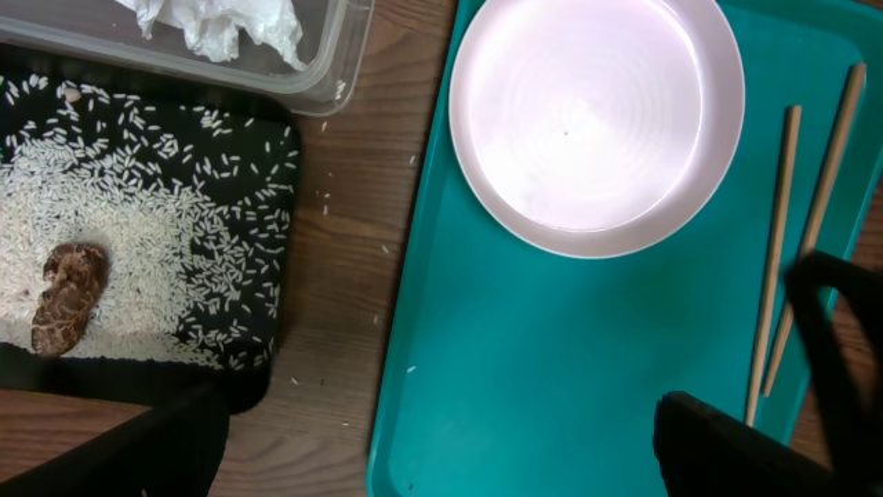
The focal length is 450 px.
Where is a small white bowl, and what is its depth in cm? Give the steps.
Location: (599, 82)
Edge pixels: (451, 129), (740, 129)
Size in the image = 740 − 451 = 289 px
True size ≈ 18.4 cm
Depth = focal length × true size ÷ size in the image = 450 × 18.4 ÷ 289 = 28.7 cm
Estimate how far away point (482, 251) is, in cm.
30.2
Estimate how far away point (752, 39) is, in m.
0.294
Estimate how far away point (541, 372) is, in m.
0.318
